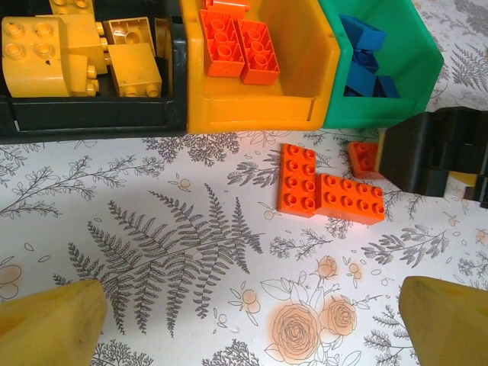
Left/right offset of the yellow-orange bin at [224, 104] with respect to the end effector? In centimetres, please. About 1.9 centimetres to the left.
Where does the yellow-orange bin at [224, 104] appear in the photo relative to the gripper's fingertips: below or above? In the photo, the yellow-orange bin at [224, 104] is above the gripper's fingertips.
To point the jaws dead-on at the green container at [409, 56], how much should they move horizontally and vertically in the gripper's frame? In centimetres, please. To center the green container at [409, 56] on the tool axis, the gripper moves 16.4 centimetres to the right and 5.7 centimetres up.
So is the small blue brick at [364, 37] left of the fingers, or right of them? Should be right.
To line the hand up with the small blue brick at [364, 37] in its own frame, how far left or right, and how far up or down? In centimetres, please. The sideways and vertical offset from the gripper's axis to the small blue brick at [364, 37] is 12.2 centimetres to the right and 7.5 centimetres up.
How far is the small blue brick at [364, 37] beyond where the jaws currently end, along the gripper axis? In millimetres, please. The small blue brick at [364, 37] is 279 millimetres ahead.
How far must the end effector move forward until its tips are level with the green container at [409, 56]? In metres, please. The green container at [409, 56] is 0.259 metres ahead.
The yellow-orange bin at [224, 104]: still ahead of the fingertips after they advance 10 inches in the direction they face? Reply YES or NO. NO
